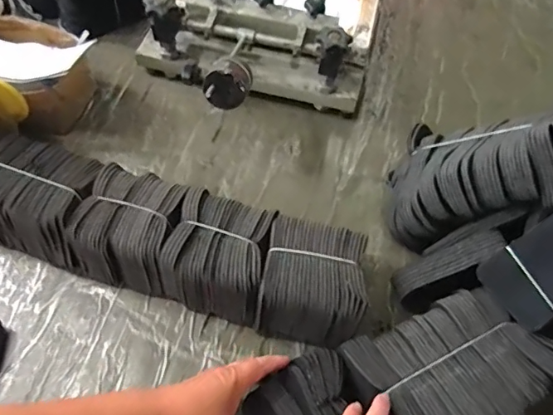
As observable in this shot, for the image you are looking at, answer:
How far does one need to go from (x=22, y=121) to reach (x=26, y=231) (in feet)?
0.66

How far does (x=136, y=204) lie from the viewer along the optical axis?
0.59 metres

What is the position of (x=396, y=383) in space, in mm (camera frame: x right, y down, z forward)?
(123, 179, 495)

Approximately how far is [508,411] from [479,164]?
261mm

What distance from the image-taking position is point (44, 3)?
2.809ft

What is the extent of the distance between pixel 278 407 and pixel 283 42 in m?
0.51

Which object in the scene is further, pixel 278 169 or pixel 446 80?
pixel 446 80

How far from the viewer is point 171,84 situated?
82.9 cm

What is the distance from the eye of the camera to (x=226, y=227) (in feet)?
1.92

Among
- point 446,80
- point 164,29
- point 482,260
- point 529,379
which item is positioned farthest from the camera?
point 446,80

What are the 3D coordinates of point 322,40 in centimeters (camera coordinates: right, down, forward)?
(6.5, -23.5, 68.4)

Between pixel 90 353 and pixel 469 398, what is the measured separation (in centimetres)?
42.1

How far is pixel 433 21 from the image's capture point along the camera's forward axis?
930 millimetres

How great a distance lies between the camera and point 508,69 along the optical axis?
853 mm

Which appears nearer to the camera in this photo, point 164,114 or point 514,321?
point 514,321

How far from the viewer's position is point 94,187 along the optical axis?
601 millimetres

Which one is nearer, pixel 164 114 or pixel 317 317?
pixel 317 317

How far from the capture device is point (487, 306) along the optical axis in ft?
1.82

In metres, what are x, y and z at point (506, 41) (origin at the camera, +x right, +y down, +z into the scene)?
(0.425, -0.305, 0.894)

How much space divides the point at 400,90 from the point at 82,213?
1.798 feet

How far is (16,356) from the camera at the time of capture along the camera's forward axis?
0.57 m

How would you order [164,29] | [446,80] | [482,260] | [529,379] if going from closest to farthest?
[529,379] → [482,260] → [164,29] → [446,80]

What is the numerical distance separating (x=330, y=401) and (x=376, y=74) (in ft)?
1.87
